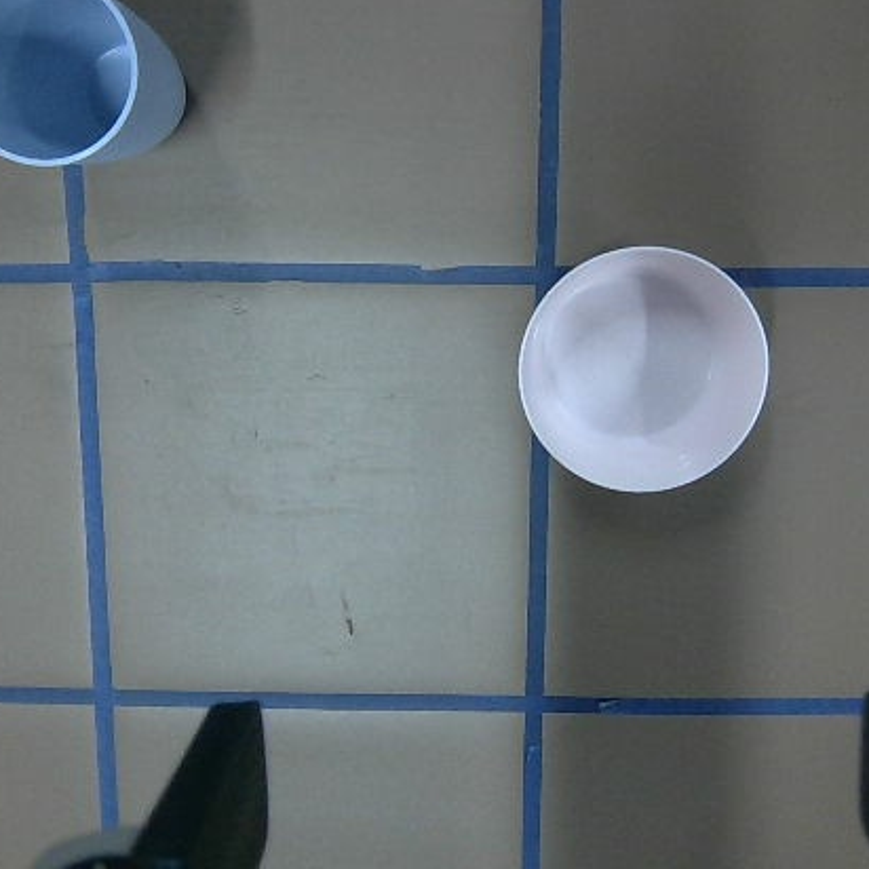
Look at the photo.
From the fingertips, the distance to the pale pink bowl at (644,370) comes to 35 cm.
